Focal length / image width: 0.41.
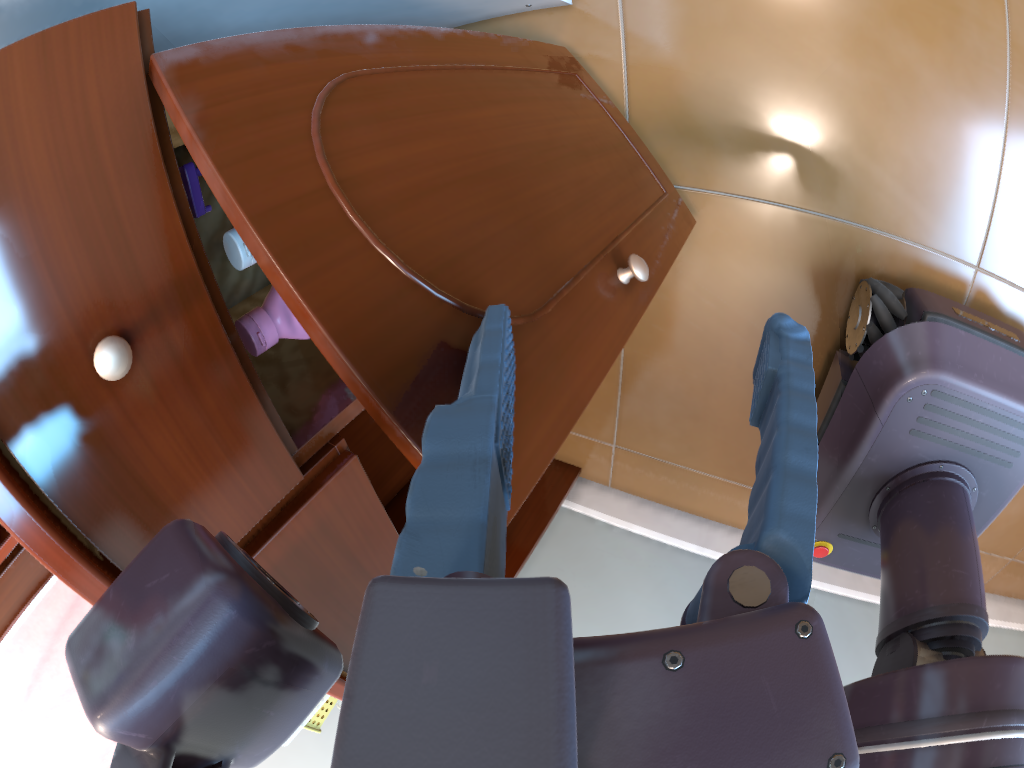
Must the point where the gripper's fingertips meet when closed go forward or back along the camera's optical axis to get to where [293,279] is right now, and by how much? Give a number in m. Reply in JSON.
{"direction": "back", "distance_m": 0.047}

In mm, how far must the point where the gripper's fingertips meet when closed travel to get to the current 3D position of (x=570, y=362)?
63

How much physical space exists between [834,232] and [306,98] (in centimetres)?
66.2

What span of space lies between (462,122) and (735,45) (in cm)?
46.1

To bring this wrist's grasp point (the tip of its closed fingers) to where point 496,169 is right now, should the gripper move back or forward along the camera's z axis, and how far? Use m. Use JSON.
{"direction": "forward", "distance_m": 0.062}

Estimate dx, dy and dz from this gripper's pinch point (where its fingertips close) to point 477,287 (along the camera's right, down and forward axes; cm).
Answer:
(-1.9, -2.9, 1.9)

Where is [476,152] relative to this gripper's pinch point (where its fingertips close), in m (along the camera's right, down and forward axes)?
(-0.025, -0.135, 0.054)

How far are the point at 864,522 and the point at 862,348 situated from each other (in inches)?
11.28

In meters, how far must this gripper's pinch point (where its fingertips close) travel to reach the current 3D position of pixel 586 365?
0.08

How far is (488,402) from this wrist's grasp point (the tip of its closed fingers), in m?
0.07

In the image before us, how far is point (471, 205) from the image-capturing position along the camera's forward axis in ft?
0.78

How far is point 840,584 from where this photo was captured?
2.340 feet

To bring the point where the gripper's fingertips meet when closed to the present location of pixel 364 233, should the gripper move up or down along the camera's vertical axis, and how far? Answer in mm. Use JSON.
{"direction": "up", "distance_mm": 48}

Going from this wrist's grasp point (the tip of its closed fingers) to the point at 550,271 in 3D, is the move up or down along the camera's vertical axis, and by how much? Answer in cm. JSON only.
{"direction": "up", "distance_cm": 5.0}

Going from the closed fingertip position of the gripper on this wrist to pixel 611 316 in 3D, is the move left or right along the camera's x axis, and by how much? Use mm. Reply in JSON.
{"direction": "right", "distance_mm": 73}

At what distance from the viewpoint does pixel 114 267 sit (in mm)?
148

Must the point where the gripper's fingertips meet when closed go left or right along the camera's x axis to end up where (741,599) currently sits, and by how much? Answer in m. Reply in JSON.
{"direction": "right", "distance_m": 0.051}

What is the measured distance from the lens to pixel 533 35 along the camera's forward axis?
0.51m

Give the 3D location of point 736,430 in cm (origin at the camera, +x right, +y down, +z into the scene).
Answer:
(45.4, 9.4, 76.1)

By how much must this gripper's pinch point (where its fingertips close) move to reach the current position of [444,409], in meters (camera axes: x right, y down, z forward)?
(-0.022, 0.032, -0.069)
